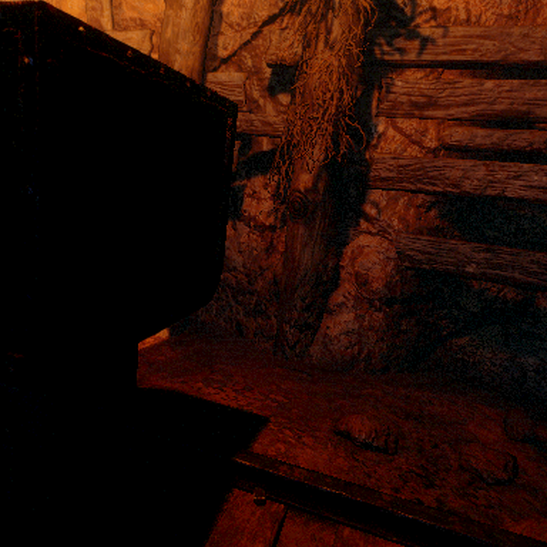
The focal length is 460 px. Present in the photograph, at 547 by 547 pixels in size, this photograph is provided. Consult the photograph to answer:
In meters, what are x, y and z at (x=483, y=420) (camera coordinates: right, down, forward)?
(1.21, 0.86, 2.84)

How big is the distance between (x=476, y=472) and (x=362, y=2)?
8.63ft

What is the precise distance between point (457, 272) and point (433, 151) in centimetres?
83

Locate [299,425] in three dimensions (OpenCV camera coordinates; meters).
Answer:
(0.12, 0.77, 2.36)

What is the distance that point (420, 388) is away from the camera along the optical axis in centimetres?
313

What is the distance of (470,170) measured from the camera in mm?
3104

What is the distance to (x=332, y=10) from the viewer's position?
2.83 meters

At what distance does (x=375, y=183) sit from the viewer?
3275 millimetres

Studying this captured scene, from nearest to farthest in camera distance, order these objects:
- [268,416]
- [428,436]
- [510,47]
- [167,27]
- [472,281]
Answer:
[268,416] → [428,436] → [510,47] → [167,27] → [472,281]

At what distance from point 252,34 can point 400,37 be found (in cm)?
114

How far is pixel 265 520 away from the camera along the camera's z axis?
5.29ft

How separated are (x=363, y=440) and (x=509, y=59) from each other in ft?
7.99

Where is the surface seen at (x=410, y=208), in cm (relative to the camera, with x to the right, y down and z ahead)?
(93, -45, 327)

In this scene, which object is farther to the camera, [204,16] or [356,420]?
[204,16]

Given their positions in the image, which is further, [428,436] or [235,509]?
[428,436]

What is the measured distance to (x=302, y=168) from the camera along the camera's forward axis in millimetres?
3018

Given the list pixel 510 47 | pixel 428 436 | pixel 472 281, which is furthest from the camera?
pixel 472 281

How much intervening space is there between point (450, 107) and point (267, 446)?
7.93 feet

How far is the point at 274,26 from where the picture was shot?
3470mm

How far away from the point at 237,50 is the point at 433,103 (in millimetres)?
1577

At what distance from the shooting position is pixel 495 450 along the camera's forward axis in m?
2.38

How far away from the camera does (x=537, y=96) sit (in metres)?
2.94

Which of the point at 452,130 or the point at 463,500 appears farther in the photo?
the point at 452,130
